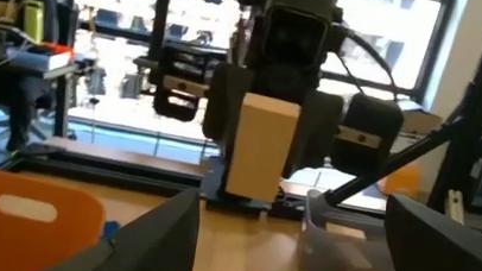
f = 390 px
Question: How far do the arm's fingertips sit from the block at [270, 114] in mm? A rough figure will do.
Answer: 150 millimeters

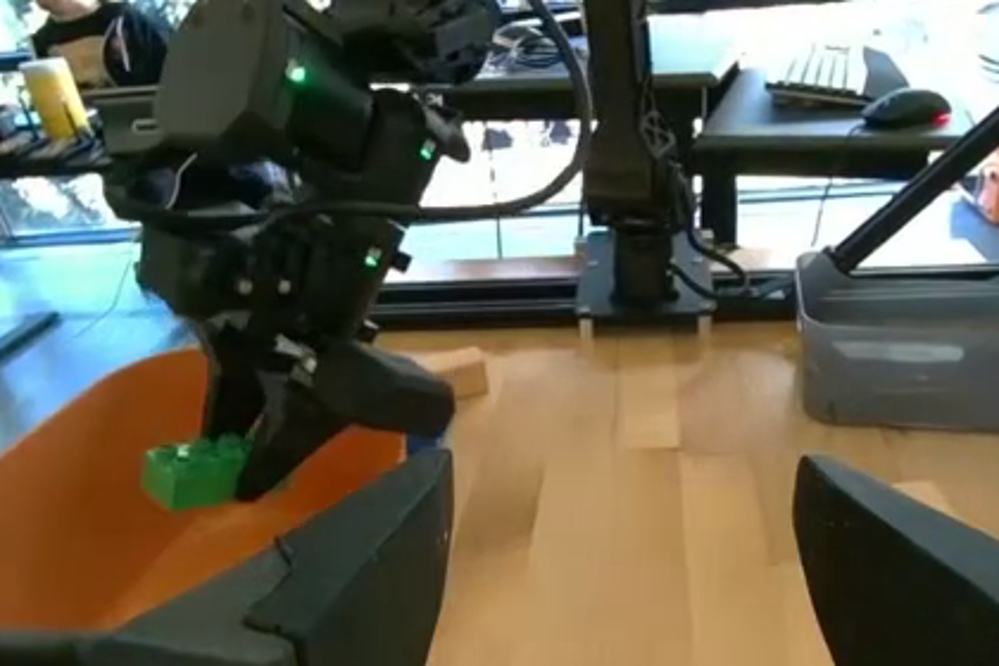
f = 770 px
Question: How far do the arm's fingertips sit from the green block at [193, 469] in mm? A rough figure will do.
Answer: 323 millimeters

